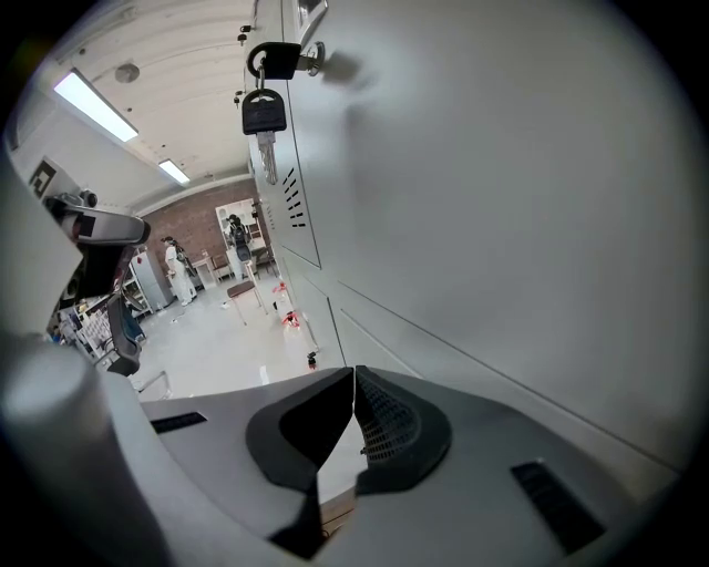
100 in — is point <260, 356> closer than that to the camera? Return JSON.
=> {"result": true}
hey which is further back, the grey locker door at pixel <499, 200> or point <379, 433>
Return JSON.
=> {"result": "point <379, 433>"}
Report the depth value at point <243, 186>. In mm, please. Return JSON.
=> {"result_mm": 3116}
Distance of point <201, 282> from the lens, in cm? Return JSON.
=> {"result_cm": 323.8}
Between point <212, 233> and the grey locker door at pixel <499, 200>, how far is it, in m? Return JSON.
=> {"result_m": 4.822}
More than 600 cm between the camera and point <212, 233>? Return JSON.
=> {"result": false}
